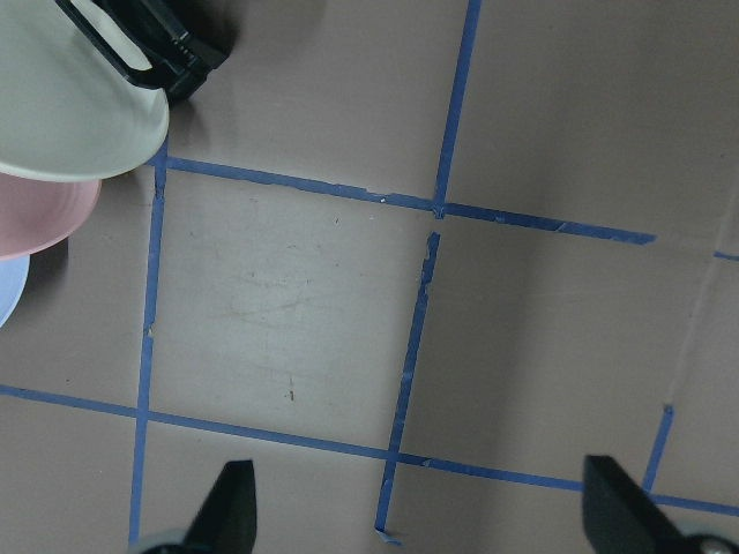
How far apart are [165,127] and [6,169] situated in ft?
0.410

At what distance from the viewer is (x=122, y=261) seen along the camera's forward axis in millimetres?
477

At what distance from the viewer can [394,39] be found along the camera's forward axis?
427 mm

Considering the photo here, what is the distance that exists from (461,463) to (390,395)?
9.6cm

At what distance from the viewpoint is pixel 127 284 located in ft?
1.581

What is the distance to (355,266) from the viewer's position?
0.469 meters

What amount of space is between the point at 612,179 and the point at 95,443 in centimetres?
53.4

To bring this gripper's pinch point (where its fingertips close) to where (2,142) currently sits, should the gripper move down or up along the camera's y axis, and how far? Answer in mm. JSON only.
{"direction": "up", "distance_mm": 141}

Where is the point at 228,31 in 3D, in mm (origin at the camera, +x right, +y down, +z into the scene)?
(-118, -197, 430)

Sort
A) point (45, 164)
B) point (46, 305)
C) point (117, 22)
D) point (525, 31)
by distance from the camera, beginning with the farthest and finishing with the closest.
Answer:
point (46, 305) → point (525, 31) → point (117, 22) → point (45, 164)

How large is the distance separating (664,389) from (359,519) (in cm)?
31.1

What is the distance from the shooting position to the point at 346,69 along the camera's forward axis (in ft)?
1.422

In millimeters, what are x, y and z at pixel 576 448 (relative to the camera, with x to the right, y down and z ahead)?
(188, 161, 497)

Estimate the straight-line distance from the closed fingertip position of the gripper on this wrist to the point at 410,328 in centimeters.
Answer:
32.0

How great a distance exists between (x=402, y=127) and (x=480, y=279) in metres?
0.146

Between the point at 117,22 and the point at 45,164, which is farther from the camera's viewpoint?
the point at 117,22

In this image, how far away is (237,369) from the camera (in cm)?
49.5

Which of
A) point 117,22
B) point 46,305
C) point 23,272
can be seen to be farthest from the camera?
point 46,305

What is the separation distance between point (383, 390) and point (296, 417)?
3.44 inches

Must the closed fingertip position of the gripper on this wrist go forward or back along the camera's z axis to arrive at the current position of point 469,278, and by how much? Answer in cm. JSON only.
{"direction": "forward", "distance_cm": 30.7}

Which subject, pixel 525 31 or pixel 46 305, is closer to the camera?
pixel 525 31

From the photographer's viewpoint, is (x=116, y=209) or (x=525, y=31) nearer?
(x=525, y=31)

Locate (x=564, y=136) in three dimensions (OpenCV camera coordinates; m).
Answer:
(0.155, -0.114, 0.437)

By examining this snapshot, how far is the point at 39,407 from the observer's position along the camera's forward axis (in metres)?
0.513

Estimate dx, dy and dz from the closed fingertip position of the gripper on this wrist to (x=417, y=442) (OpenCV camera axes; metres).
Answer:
(0.028, 0.099, 0.343)

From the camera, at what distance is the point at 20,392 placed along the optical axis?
51.1cm

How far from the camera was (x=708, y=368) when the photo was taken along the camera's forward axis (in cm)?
47.3
